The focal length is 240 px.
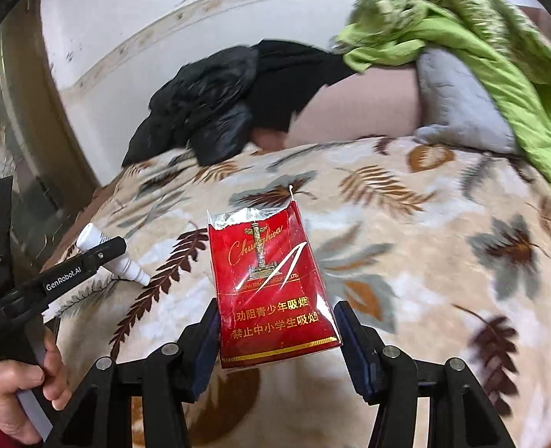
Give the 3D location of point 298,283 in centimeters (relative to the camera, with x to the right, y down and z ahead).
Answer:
(1.1, 2.9, 11.2)

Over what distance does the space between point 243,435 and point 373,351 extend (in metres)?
0.132

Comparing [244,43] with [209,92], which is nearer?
[209,92]

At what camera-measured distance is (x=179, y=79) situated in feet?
1.867

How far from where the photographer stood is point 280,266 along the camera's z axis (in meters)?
0.119

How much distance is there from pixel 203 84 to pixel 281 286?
618 mm

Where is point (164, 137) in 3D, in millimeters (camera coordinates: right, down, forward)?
(-310, -250, 585)

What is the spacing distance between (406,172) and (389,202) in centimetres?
10.4

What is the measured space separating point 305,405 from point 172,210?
1.273 ft

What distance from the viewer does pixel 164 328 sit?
217mm

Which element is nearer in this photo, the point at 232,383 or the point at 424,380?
the point at 424,380

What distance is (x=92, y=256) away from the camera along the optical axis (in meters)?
0.140

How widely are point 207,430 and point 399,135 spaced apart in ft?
2.248

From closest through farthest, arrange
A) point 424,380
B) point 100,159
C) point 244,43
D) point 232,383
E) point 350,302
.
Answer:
point 424,380 → point 232,383 → point 350,302 → point 244,43 → point 100,159

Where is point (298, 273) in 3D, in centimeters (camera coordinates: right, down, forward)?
(1.1, 2.4, 11.5)

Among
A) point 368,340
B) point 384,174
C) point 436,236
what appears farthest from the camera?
point 384,174

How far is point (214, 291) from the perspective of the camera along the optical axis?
0.247 m

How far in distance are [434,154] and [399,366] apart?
474 millimetres

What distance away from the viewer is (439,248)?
21.8cm

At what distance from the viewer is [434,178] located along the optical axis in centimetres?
32.4

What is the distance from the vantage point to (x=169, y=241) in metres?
0.333

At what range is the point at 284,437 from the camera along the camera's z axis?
0.114 m

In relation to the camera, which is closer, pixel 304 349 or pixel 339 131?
pixel 304 349
